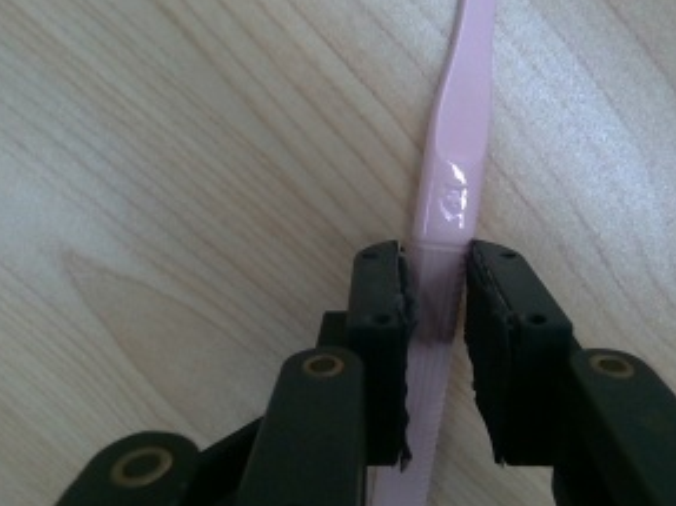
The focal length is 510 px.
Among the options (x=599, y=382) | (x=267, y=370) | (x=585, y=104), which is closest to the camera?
(x=599, y=382)

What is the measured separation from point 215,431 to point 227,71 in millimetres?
85

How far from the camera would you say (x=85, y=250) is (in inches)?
4.86

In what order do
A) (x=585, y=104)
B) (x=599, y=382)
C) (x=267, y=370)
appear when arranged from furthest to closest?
(x=267, y=370) → (x=585, y=104) → (x=599, y=382)

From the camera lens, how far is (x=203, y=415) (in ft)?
0.423

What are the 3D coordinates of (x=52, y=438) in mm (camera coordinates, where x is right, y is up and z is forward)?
(-71, -47, 136)

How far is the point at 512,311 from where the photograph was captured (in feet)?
0.236

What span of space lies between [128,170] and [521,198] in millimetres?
86

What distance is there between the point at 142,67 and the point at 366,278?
0.070 m

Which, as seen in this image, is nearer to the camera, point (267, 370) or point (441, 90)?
point (441, 90)

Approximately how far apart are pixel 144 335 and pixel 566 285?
9.9cm

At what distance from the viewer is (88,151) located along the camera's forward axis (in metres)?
0.118

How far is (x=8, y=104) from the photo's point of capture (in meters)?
0.118

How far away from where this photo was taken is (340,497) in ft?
0.162

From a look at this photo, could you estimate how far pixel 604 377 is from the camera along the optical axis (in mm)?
64

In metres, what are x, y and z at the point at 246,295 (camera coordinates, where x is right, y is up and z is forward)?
(-0.021, -0.010, 0.121)

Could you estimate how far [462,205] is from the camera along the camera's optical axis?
96 mm

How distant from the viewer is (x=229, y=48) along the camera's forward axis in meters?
0.109

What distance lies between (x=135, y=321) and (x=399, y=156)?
0.239ft

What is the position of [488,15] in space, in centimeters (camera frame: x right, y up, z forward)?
(3.0, 4.8, 10.0)

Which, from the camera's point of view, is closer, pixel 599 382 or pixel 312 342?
pixel 599 382

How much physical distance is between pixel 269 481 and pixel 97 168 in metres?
0.091

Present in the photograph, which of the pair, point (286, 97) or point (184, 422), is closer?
point (286, 97)
